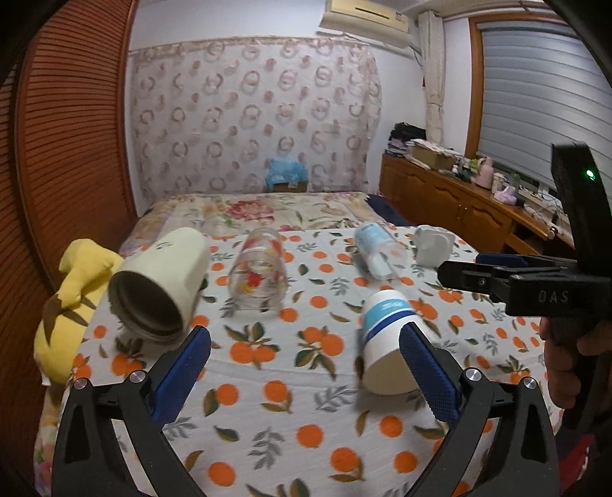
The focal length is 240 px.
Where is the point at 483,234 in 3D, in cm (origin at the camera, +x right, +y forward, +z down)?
(110.1, 114.9, -16.2)

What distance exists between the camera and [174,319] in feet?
0.749

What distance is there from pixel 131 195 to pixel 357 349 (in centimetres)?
137.7

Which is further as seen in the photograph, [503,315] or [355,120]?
[355,120]

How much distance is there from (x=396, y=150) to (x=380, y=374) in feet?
7.653

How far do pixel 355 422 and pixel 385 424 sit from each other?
2.6 centimetres

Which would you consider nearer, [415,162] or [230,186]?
[415,162]

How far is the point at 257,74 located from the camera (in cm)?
152.9

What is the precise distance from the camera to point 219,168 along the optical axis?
1.914m

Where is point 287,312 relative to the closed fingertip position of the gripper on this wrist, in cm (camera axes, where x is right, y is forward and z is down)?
(-2.0, 13.2, 2.4)

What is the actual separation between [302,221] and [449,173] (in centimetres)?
128.6

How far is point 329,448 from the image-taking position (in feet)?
0.452

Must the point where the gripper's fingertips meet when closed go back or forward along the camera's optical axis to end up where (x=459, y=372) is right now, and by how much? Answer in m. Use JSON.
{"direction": "back", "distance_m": 0.064}

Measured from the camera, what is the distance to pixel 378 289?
0.304 metres

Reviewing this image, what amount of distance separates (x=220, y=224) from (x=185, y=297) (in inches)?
37.01

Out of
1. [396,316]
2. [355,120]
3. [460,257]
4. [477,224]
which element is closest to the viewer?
[396,316]

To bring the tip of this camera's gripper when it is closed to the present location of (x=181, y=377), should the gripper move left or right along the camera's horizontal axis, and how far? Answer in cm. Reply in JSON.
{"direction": "left", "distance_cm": 4.9}

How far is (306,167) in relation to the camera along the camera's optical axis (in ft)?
6.870

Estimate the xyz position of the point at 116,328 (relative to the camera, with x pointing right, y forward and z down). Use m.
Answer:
(-0.229, 0.207, 0.082)

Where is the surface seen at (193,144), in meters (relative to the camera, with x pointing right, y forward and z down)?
(-0.993, 1.732, -1.023)

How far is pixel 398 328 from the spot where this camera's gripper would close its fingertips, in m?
0.085

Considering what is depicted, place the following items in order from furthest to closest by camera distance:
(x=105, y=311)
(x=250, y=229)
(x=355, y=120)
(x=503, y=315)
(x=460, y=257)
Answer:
(x=355, y=120), (x=250, y=229), (x=460, y=257), (x=503, y=315), (x=105, y=311)

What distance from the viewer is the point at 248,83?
156.0 centimetres

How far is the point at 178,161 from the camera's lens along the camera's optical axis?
176.9cm

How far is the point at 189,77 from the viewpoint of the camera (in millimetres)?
1376

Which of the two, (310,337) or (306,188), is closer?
(310,337)

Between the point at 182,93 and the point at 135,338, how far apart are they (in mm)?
2148
